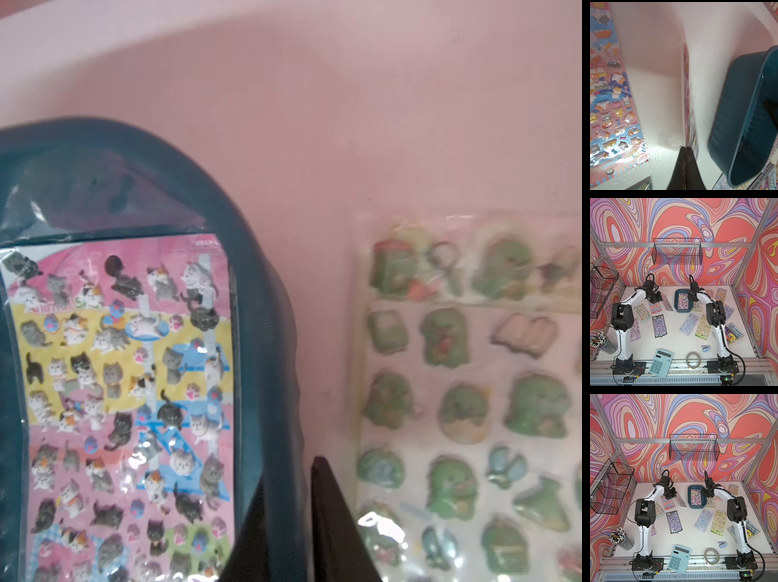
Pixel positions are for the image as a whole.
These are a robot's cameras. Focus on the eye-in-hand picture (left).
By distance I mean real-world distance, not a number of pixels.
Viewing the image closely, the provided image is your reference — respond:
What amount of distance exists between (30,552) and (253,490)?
0.10m

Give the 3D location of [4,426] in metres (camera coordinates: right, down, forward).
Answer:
(-0.125, 0.055, 0.143)

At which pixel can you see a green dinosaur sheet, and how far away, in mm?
(500,402), 108 mm

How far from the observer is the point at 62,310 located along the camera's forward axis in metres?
0.14

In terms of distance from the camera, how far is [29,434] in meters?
0.14

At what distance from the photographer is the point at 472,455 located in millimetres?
110

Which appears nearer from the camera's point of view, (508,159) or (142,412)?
(508,159)

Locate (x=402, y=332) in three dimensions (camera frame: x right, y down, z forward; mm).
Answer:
(40, 14, 116)

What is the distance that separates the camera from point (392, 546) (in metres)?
0.12

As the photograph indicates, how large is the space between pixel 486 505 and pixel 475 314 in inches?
2.35

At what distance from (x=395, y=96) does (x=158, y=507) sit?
0.564 feet

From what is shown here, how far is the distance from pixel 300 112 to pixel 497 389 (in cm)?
11.7

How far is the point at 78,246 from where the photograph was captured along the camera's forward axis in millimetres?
133

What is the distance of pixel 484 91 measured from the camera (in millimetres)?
111

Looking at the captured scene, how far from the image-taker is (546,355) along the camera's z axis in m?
0.10

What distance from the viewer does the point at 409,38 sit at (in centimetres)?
11.7
